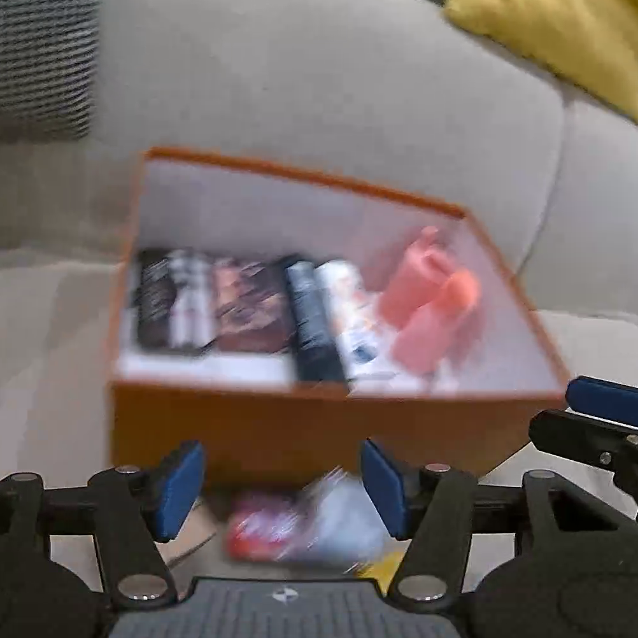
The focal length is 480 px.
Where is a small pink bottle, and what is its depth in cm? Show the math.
Pixel: (421, 342)
Edge pixels: (420, 307), (455, 331)
Size in the image = √((455 − 420)² + (331 − 307)²) = 42 px
Real size ≈ 3.6 cm
Depth = focal length × real size / size in the image = 480 × 3.6 / 42 = 41.1 cm
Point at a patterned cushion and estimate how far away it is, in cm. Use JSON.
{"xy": [14, 72], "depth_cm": 26.4}
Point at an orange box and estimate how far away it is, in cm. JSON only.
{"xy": [266, 428], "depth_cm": 23.1}
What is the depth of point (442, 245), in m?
0.435
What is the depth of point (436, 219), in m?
0.412
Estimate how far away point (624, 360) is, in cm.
56.6
